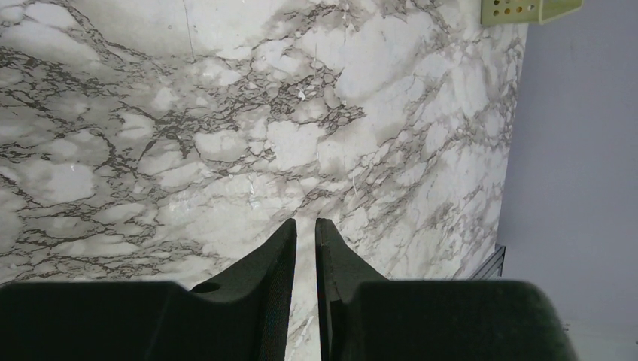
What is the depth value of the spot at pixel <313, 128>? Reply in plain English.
Roughly 29.1 cm.
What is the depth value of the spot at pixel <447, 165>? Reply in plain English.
Roughly 51.3 cm.
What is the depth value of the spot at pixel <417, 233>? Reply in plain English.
Roughly 48.6 cm.
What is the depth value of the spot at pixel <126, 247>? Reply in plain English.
Roughly 19.7 cm.
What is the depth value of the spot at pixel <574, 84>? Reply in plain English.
Roughly 67.6 cm.
